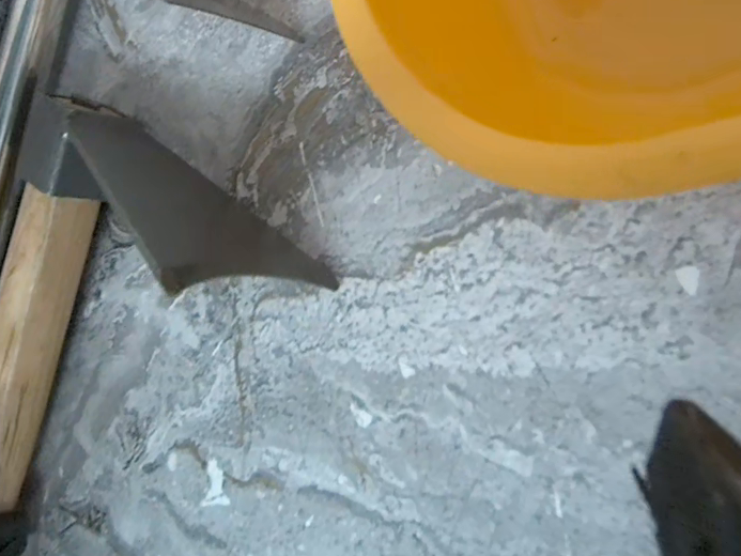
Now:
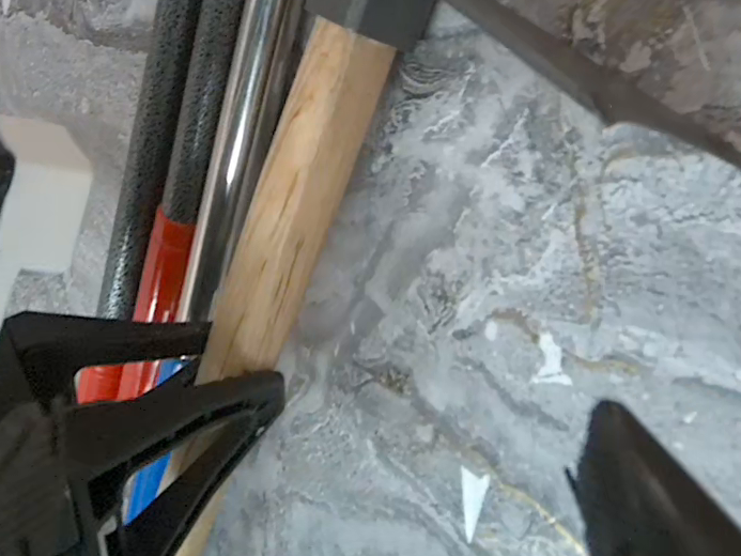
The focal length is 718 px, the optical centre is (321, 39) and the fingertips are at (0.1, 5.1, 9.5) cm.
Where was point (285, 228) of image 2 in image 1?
[7, 377]
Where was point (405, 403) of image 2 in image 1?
[102, 542]
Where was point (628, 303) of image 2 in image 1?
[269, 425]
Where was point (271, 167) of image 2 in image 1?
out of view
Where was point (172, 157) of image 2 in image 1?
out of view
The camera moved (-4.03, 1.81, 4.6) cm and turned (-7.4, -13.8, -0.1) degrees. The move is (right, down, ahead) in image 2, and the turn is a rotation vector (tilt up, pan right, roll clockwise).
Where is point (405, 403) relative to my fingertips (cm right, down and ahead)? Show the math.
Match in image 1: (102, 542)
Lens distortion: small
With the camera's turn undone = (102, 542) rotated by (7.4, 13.8, 0.1) degrees = (290, 398)
Parallax in x = 290 − 405 = -115 px
Pixels from centre = 290 − 321 = -31 px
Depth = (focal length × move right − pixels from centre × move ahead) / parallax = (718 × (-4.03) − (-31) × 4.6) / (-115) = (-2893.54 − (-142.6)) / (-115) = -2750.94 / (-115) = 23.9 cm
Right of the camera ≈ 2.8 cm
Down from the camera ≈ 11.3 cm
Offset = (right, down, depth) − fingertips = (2.8, 11.3, 23.9) − (0.1, 5.1, 9.5) = (2.7, 6.2, 14.4) cm
Is that point where the fingertips would close? no
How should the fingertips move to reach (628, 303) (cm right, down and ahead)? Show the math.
Match in image 1: (269, 425)
Lens distortion: small
With the camera's turn undone = (269, 425) rotated by (7.4, 13.8, 0.1) degrees = (441, 316)
Parallax in x = 441 − 628 = -187 px
Pixels from centre = 441 − 321 = 120 px
Depth = (focal length × move right − pixels from centre × move ahead) / parallax = (718 × (-4.03) − 120 × 4.6) / (-187) = (-2893.54 − 552) / (-187) = -3445.54 / (-187) = 18.4 cm
Right of the camera ≈ 7.9 cm
Down from the camera ≈ 6.3 cm
Offset = (right, down, depth) − fingertips = (7.9, 6.3, 18.4) − (0.1, 5.1, 9.5) = (7.8, 1.2, 8.9) cm
Is that point where the fingertips would close? no
